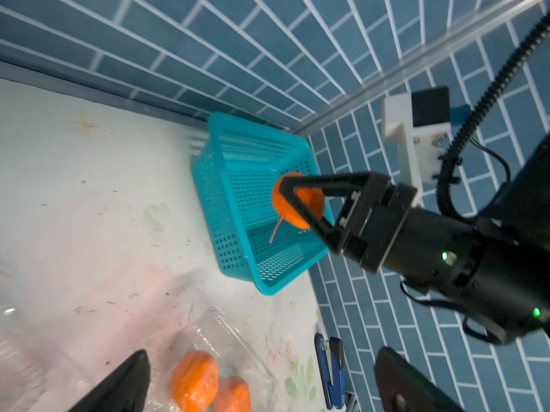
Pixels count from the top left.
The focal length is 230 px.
<question>I want to know how far the spot at (156, 382) is from the camera. Measure in millimetres.</question>
<answer>~266 millimetres.</answer>
<question>how far between the spot at (218, 202) and the spot at (483, 322)
Measure in millimetres.</question>
<answer>~315 millimetres.</answer>
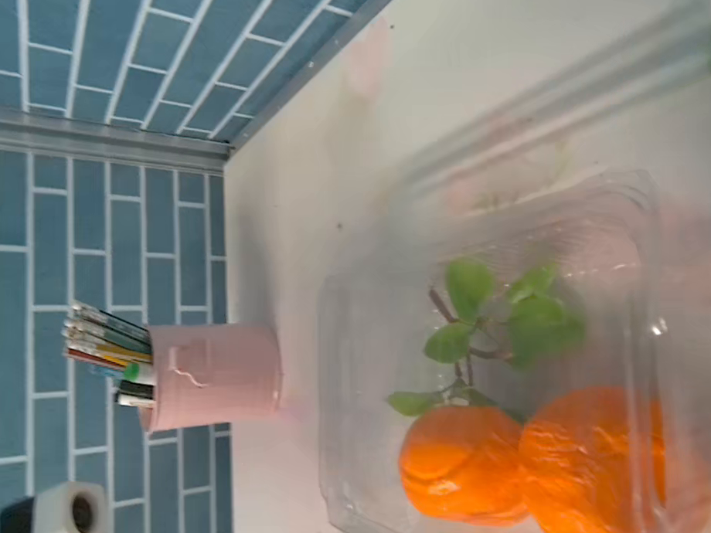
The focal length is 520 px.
<question>I want to know how far the spot at (683, 201) is from the camera. Measure in millimetres.</question>
<answer>~202 millimetres.</answer>
<question>how far between the spot at (494, 179) and the spot at (430, 388)
Measure in millimetres.</question>
<answer>~116 millimetres.</answer>
